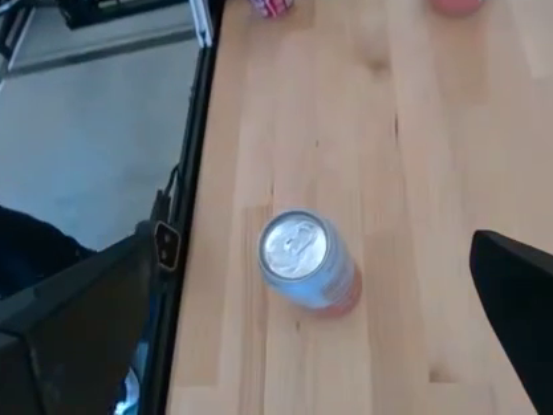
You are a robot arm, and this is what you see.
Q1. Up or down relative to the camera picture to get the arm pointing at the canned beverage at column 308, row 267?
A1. down

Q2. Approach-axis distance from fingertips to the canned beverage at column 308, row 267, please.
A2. 16.3 centimeters

